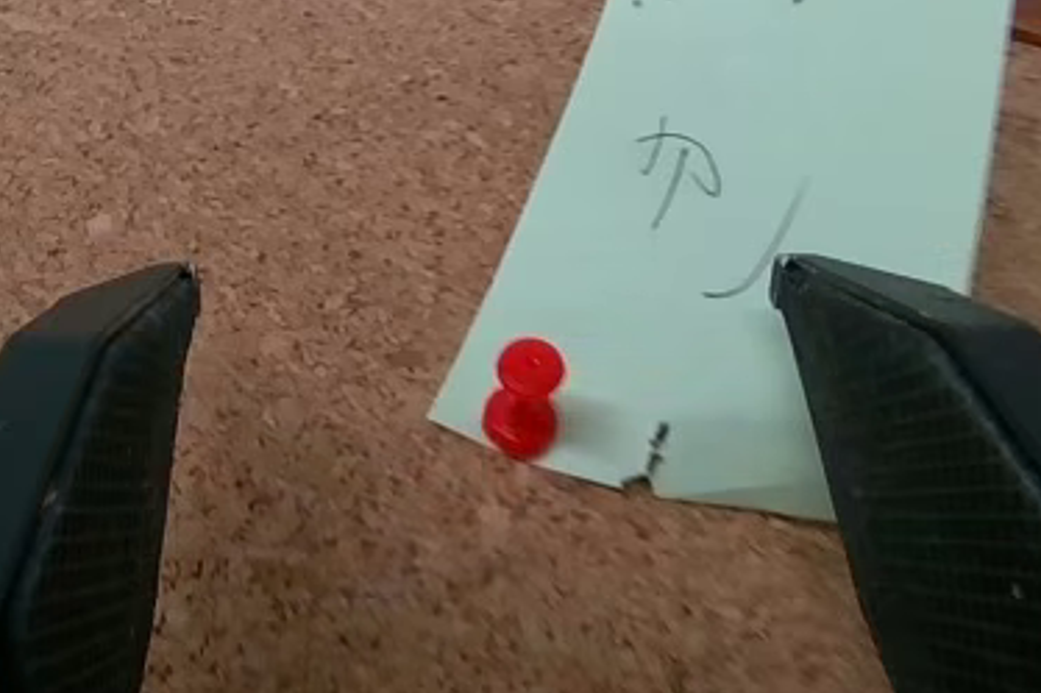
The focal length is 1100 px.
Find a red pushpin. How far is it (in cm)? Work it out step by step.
Location: (533, 365)
Endpoints: (515, 458), (532, 336)
Size in pixels = √((532 - 515)² + (458 - 336)²) = 123 px
Physical size ≈ 1.3 cm
Distance = focal length · physical size / size in pixels = 1100 · 1.3 / 123 = 11.6 cm
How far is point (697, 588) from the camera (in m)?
0.10
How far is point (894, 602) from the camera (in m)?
0.09
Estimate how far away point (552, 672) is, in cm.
10.0
